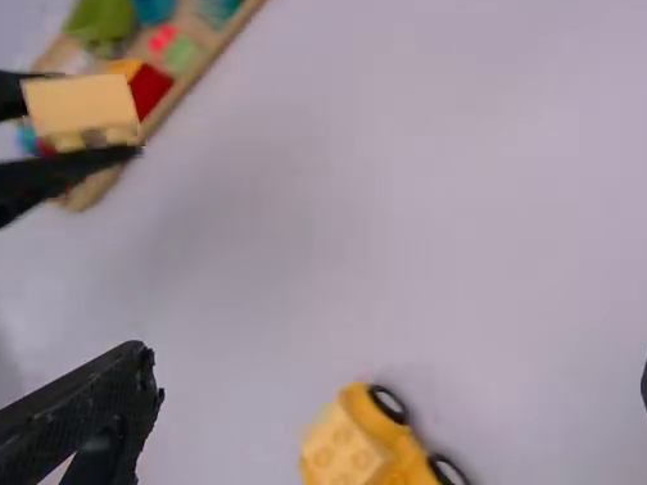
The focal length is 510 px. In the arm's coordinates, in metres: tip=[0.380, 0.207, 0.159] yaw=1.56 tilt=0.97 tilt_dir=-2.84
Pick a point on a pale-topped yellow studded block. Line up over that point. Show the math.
Pale-topped yellow studded block: at (340, 456)
Spot straight below the gripper: (557, 403)
Error right in the image ≈ -0.104 m
Error up in the image ≈ -0.024 m
Image right, in the arm's axes = (cos(yaw), sin(yaw)) = (cos(1.56), sin(1.56)) = (0.011, 1.000)
Image up, in the arm's axes = (-sin(yaw), cos(yaw)) = (-1.000, 0.011)
Move = error right * image right + error up * image up = -0.104 * (0.011, 1.000) + (-0.024) * (-1.000, 0.011) = (0.023, -0.104) m
Target = tip + move = (0.380, 0.207) + (0.023, -0.104) = (0.403, 0.103) m
Distance to move = sqrt(0.023^2 + (-0.104)^2) = 0.107 m
Lined up before the move (within 0.02 m)? 0.107 >= 0.02, so no
